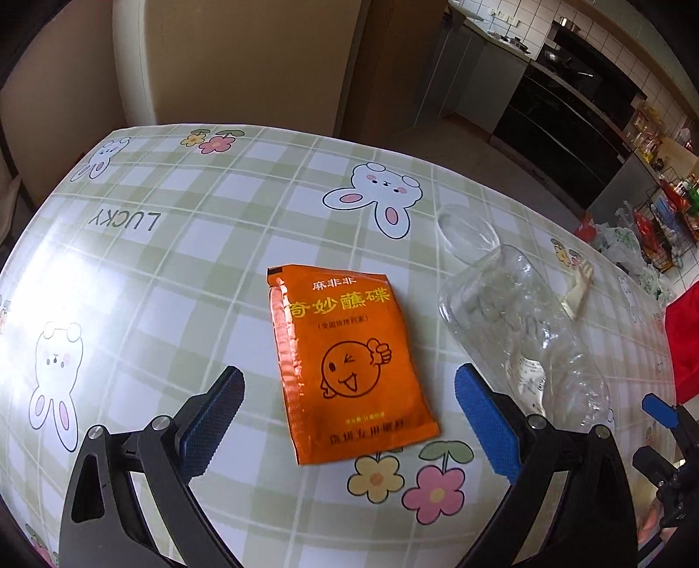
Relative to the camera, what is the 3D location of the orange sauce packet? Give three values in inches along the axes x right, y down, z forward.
0.1, 1.6, 5.4
